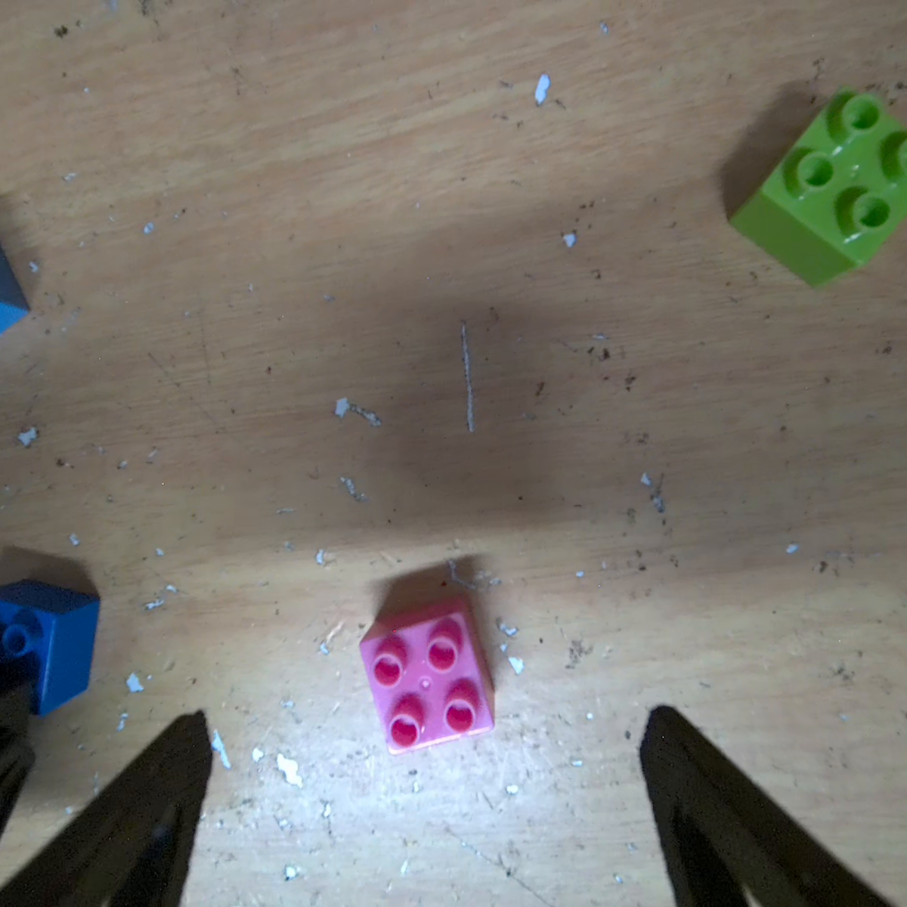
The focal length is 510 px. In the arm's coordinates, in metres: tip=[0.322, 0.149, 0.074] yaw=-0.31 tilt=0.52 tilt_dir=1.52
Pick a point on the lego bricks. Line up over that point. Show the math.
Lego bricks: at (426, 676)
Going straight down, the gripper lands at: (436, 655)
Gap right in the picture ≈ -0.003 m
Gap up in the picture ≈ -0.006 m
Picture right, in the arm's axes = (cos(yaw), sin(yaw)) = (cos(-0.31), sin(-0.31)) = (0.952, -0.305)
Picture up, in the arm's axes = (-sin(yaw), cos(yaw)) = (0.305, 0.952)
Move = gap right × picture right + gap up × picture up = -0.003 × (0.952, -0.305) + (-0.006) × (0.305, 0.952) = (-0.005, -0.005) m
Goal = tip + move = (0.322, 0.149) + (-0.005, -0.005) = (0.317, 0.144) m
Distance to move = √((-0.005)² + (-0.005)²) = 0.007 m
Lined up to begin with (within 0.02 m)? 0.007 < 0.02, so yes
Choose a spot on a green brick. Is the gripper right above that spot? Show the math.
Green brick: at (840, 185)
Going straight down, the gripper lands at: (436, 655)
Gap right in the picture ≈ 0.103 m
Gap up in the picture ≈ 0.116 m
Picture right, in the arm's axes = (cos(yaw), sin(yaw)) = (cos(-0.31), sin(-0.31)) = (0.952, -0.305)
Picture up, in the arm's axes = (-sin(yaw), cos(yaw)) = (0.305, 0.952)
Move = gap right × picture right + gap up × picture up = 0.103 × (0.952, -0.305) + 0.116 × (0.305, 0.952) = (0.133, 0.079) m
Goal = tip + move = (0.322, 0.149) + (0.133, 0.079) = (0.455, 0.228) m
Distance to move = √(0.133² + 0.079²) = 0.155 m
Lined up (within 0.02 m)? 0.155 ≥ 0.02, so no
